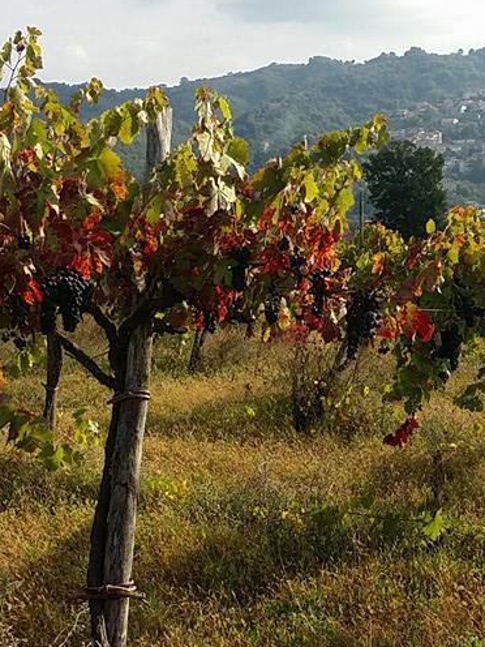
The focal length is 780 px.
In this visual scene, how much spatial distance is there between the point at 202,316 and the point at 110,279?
37 centimetres

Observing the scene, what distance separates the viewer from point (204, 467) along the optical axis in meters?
8.82

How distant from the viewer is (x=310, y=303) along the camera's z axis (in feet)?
10.1

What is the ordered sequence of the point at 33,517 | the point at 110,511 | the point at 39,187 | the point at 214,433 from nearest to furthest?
the point at 39,187 → the point at 110,511 → the point at 33,517 → the point at 214,433

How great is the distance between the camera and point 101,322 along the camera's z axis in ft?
9.85

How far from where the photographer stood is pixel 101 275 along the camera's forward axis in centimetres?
282

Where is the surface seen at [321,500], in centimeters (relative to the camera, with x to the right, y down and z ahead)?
(74, 166, 727)

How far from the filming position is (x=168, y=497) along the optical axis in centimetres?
746

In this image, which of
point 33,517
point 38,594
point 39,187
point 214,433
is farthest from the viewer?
point 214,433

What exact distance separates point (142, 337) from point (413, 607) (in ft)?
10.3

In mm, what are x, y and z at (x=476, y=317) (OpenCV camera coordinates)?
(1920, -49, 6269)

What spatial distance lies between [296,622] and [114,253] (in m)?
3.24

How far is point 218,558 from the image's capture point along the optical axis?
6.26 m

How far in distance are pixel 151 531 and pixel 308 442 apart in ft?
12.1

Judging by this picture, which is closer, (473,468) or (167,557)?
(167,557)

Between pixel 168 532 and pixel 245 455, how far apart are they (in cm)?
280

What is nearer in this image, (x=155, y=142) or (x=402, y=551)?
(x=155, y=142)

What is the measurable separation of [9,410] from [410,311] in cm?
166

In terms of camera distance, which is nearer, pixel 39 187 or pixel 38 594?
pixel 39 187

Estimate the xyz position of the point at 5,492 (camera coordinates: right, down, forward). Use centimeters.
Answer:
(-233, 167, 789)

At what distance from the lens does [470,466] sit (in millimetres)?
8432

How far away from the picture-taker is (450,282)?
20.2ft

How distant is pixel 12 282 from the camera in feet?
8.58
